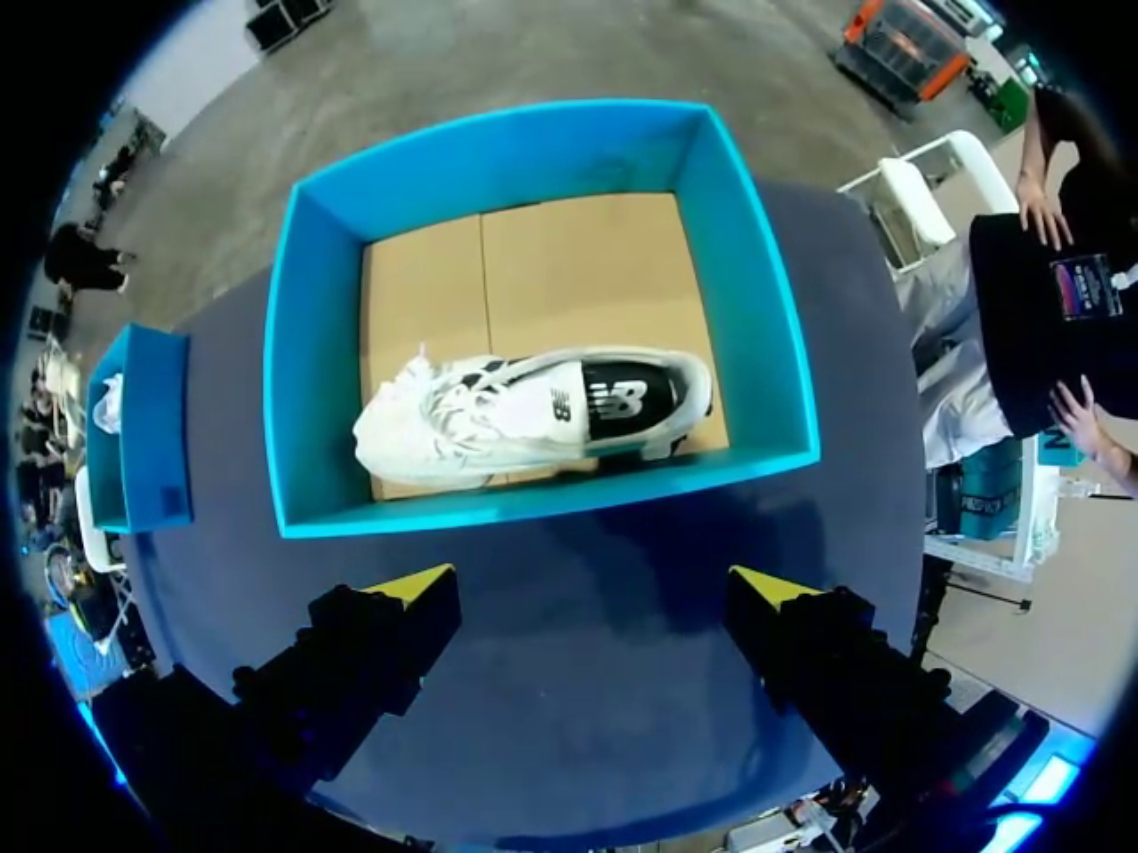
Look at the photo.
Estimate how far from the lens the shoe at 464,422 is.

It's 24.6 cm away.

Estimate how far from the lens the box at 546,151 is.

It's 26.0 cm away.

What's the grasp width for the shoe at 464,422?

About 7.2 cm across.

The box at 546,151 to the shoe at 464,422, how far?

Around 24.7 cm, point to point.

